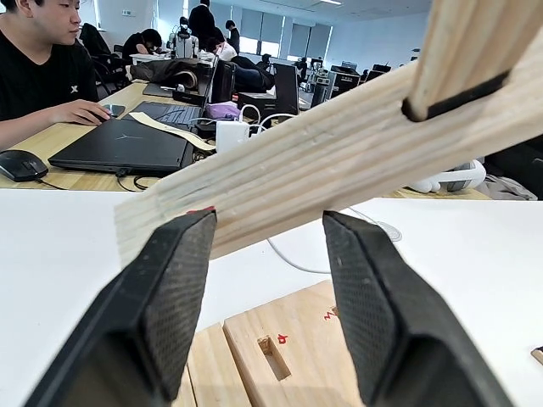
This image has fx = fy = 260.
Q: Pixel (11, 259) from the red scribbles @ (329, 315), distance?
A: approx. 376 millimetres
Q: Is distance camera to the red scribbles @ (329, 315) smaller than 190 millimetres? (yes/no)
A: no
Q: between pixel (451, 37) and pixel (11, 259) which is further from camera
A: pixel (11, 259)
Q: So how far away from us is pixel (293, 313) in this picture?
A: approx. 268 millimetres
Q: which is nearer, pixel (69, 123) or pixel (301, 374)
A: pixel (301, 374)
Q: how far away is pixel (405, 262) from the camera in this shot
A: approx. 63 millimetres
